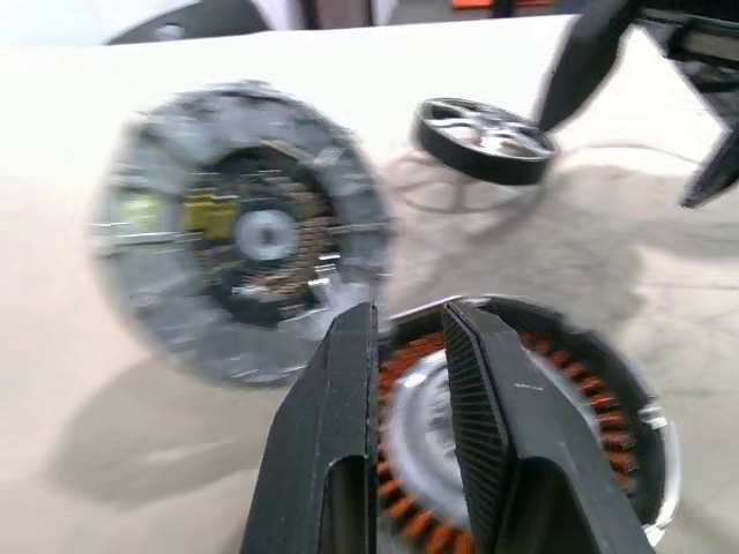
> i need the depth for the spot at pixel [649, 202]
24.0 cm
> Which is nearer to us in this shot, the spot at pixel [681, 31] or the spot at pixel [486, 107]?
The spot at pixel [681, 31]
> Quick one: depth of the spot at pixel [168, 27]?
88.2 cm
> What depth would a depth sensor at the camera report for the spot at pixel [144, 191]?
12.0 cm
